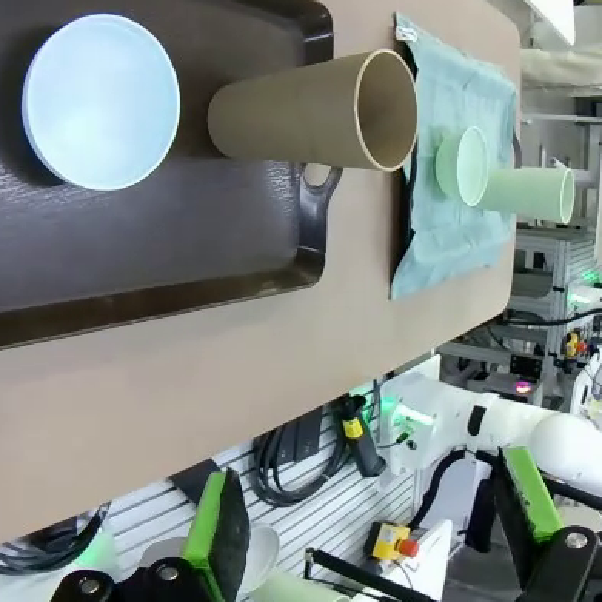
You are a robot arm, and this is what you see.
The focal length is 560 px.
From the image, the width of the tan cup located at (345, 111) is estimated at 7.4 cm.
